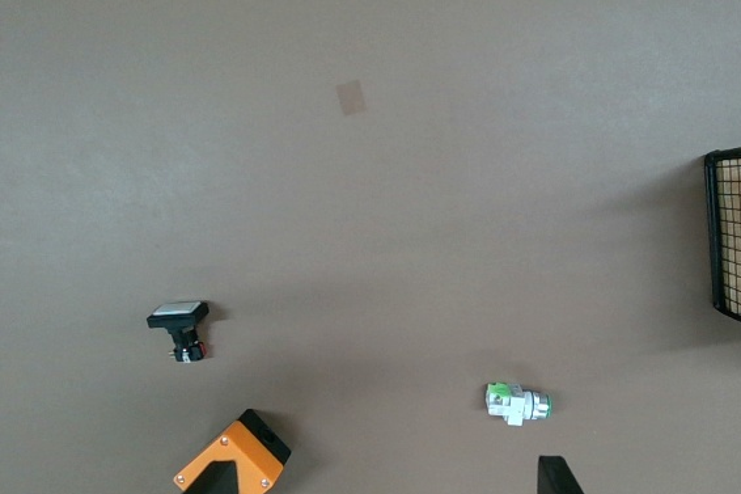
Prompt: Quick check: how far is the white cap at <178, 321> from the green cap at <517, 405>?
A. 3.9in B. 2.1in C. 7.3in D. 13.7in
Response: D

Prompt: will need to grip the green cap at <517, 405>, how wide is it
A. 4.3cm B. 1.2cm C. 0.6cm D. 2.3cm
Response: A

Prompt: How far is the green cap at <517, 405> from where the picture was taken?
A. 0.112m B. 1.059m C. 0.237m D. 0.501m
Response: D

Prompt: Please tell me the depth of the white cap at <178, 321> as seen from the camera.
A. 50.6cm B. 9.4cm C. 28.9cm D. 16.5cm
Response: A

